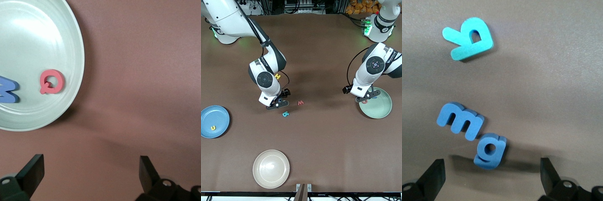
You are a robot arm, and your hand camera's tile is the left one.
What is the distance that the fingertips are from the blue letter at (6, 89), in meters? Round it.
0.16 m away.
